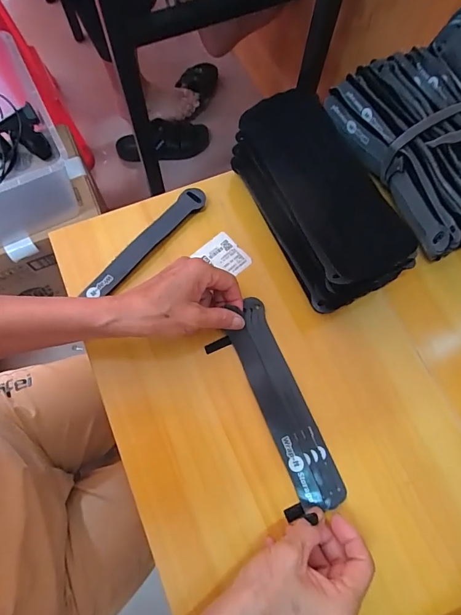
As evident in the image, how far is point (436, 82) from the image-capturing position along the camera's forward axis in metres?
0.384

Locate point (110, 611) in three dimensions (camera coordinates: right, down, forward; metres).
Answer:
(-0.121, 0.308, 0.376)

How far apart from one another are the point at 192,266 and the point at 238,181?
16.8cm

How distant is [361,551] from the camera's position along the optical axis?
0.276 m

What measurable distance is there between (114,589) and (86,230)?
37.0cm

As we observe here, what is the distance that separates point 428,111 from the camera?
0.362 metres

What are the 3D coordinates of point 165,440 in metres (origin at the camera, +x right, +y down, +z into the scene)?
(-0.060, 0.123, 0.342)

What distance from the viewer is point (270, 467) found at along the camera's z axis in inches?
13.08

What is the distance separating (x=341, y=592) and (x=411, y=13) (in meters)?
0.799

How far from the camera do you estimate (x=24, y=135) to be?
0.677m

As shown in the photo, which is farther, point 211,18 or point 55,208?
point 55,208

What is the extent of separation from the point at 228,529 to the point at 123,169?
1.035m

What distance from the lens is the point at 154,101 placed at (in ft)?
3.434

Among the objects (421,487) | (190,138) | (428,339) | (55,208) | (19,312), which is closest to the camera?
(19,312)

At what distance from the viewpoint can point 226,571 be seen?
302 millimetres

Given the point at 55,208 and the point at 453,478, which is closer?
the point at 453,478

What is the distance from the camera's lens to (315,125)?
35.5cm

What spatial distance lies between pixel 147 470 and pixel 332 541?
0.545 feet

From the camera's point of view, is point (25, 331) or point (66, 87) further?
point (66, 87)

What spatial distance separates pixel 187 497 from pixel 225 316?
163mm

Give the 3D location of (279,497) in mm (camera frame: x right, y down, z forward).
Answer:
(43, 166, 323)

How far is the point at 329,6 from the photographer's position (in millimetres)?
622

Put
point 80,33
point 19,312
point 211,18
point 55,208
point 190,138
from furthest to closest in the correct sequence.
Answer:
point 80,33, point 190,138, point 55,208, point 211,18, point 19,312
